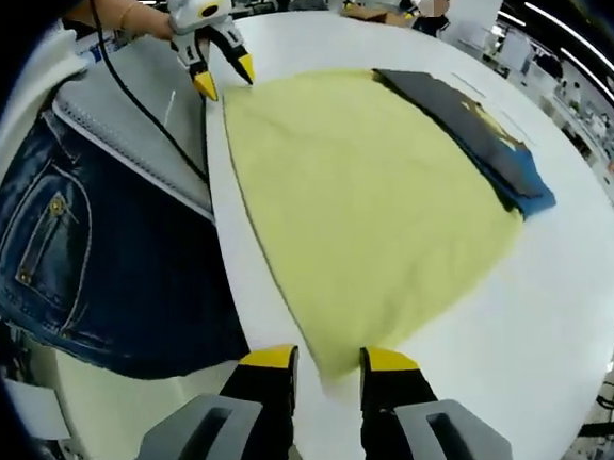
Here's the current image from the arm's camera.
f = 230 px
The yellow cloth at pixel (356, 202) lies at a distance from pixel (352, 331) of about 9.6 cm.
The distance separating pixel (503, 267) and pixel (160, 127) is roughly 32.9 cm.
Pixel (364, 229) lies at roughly 16.1 cm from the camera.
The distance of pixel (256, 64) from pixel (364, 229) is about 40.4 cm.
